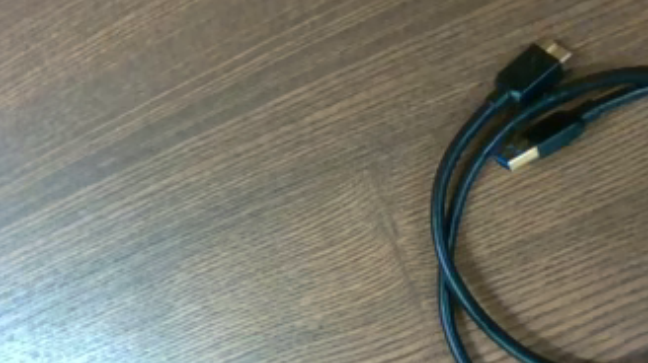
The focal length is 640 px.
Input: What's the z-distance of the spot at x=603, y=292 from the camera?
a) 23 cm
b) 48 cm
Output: a
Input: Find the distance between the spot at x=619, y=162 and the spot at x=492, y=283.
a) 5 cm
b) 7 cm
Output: b
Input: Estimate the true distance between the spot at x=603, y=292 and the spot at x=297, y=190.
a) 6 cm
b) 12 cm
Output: b
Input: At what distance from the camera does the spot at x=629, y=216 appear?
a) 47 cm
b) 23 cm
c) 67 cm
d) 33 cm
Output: b
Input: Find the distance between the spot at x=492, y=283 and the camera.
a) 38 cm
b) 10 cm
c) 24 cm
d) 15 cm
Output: c
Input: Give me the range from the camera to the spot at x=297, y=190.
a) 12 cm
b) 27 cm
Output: b
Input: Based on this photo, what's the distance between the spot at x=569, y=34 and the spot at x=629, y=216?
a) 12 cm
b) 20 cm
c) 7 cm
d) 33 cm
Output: c
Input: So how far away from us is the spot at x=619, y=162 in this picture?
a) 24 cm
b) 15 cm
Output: a
